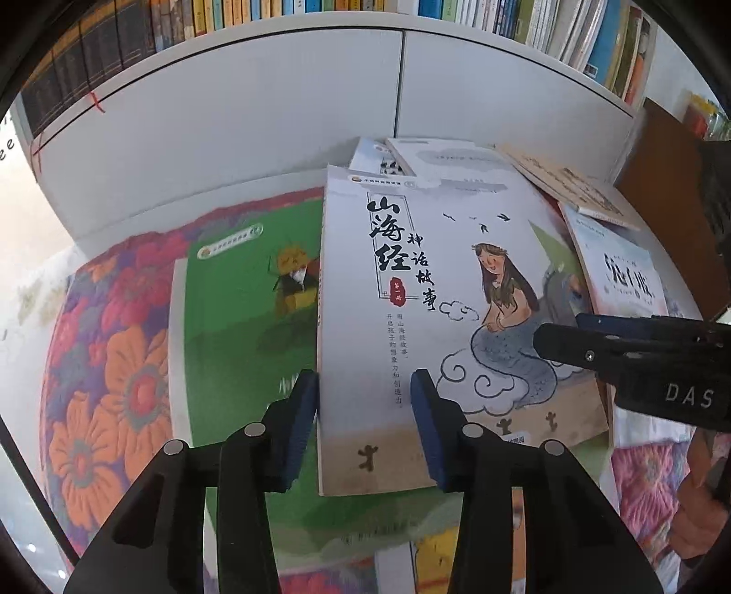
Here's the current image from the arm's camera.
Tell me the distance from the viewpoint to pixel x=500, y=157. In cm, please. Answer: about 29.6 cm
Can you estimate how far pixel x=502, y=207 is from pixel x=500, y=157? In cm, please. Answer: about 14.7 cm
What is the distance between the camera and pixel x=160, y=304? In cm, please. Answer: about 17.5 cm
